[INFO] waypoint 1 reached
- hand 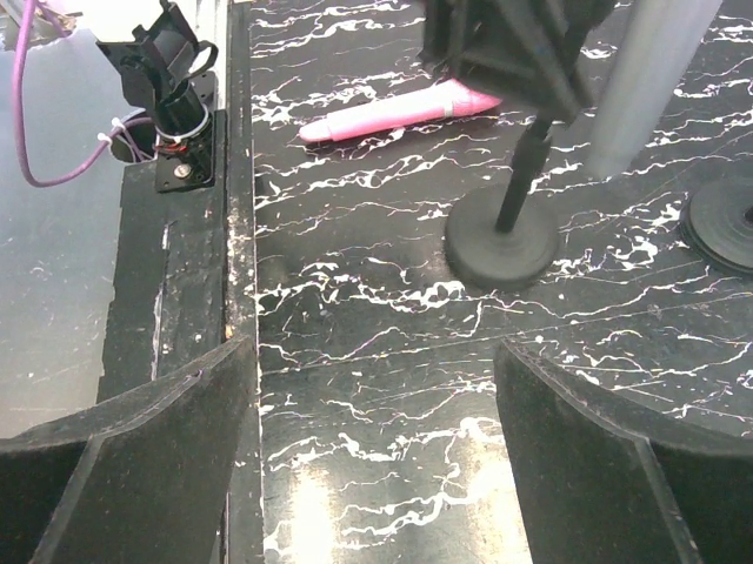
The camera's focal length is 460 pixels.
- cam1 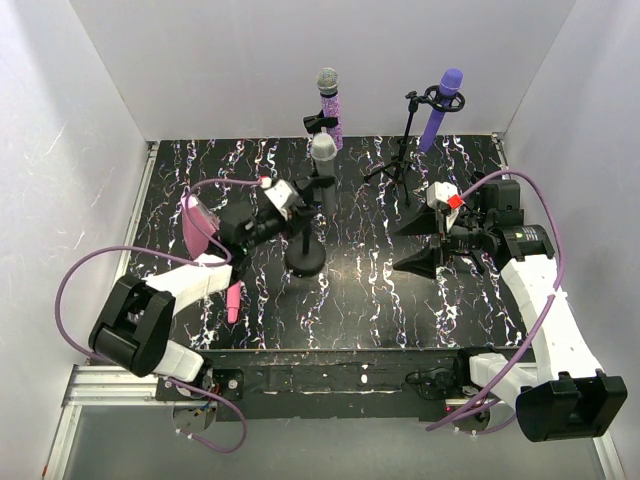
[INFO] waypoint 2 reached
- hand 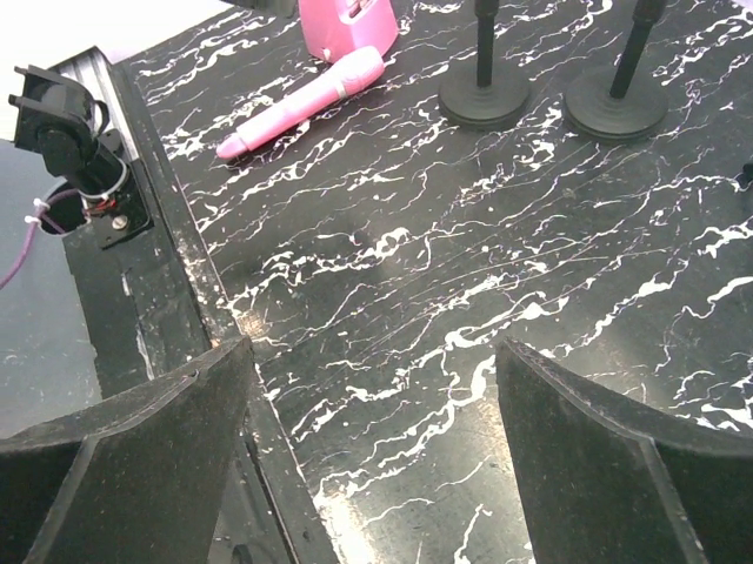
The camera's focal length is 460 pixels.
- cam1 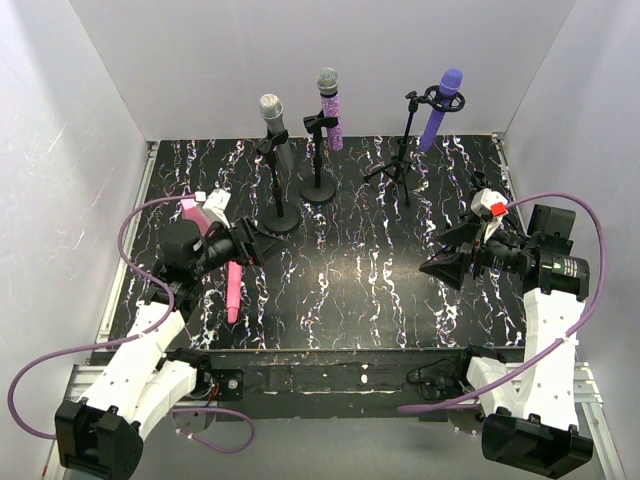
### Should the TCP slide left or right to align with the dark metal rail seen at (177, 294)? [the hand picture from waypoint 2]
left

